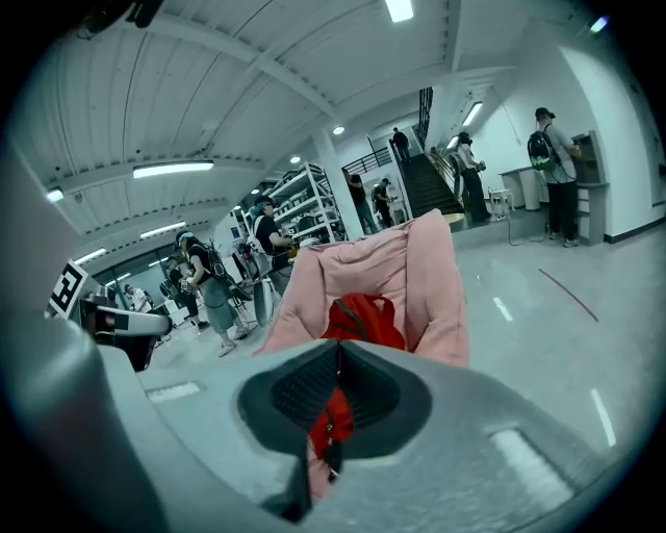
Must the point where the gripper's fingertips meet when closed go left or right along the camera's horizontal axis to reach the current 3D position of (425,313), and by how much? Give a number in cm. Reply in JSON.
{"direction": "right", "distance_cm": 22.3}

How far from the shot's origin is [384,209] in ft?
14.767

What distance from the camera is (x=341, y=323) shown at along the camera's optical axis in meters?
0.498

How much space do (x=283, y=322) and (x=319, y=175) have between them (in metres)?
2.596

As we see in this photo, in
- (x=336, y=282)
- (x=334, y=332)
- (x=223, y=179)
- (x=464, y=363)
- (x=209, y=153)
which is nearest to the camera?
(x=464, y=363)

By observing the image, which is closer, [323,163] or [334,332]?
[334,332]

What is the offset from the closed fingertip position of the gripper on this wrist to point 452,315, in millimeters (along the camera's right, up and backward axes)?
(248, -53, -173)

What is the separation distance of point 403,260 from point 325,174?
2.638m

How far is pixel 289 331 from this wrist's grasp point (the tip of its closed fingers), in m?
0.543

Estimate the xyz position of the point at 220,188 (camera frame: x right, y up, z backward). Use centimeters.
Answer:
(-289.5, 189.0, -318.8)

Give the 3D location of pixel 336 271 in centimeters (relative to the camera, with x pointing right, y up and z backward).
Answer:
(0.0, -2.5, -62.5)

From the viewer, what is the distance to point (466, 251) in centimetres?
210.8

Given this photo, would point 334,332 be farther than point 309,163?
No

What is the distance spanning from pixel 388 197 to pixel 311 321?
4620 millimetres

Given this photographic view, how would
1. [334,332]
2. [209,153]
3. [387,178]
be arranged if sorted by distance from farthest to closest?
[387,178] → [209,153] → [334,332]

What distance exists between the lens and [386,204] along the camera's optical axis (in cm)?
441.5

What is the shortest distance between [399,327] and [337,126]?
10.647 ft

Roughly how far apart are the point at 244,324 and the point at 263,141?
3.331 meters

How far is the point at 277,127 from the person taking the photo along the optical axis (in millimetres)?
2121

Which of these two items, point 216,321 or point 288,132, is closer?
point 216,321

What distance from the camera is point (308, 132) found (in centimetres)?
236.4

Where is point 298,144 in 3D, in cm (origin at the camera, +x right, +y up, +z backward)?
(-72.9, 228.5, -252.4)

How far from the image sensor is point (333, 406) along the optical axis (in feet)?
1.037

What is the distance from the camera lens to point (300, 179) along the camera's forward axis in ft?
7.592

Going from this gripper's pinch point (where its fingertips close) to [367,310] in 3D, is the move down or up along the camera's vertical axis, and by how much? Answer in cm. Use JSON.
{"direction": "down", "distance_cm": 5.0}

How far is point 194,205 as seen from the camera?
311.7 centimetres

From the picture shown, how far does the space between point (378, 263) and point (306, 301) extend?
1.076 ft
